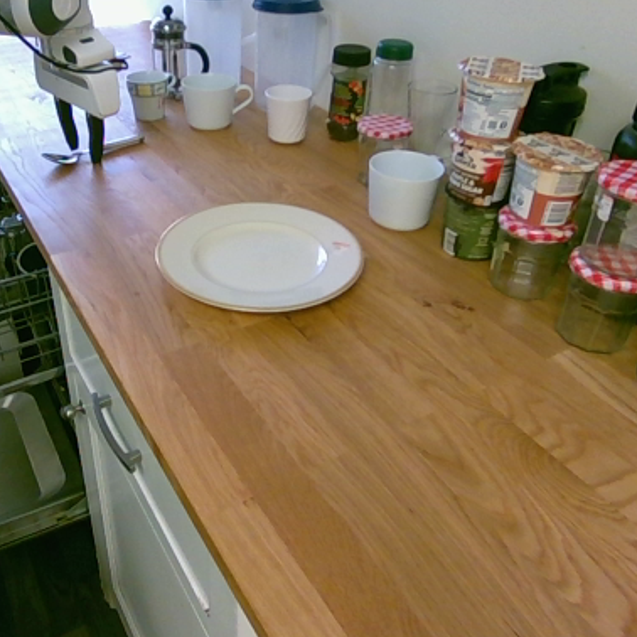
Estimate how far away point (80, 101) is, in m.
1.02
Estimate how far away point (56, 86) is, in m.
1.06
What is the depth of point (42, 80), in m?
1.09
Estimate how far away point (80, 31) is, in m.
0.96
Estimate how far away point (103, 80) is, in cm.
96.5
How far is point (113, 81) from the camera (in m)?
0.98
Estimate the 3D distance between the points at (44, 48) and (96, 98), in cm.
11.3
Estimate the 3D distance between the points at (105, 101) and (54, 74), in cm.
13.3
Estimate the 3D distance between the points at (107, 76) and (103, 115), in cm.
5.7
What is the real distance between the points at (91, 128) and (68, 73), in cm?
9.1
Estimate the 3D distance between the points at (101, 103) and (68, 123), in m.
0.16
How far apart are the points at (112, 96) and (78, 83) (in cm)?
6.4
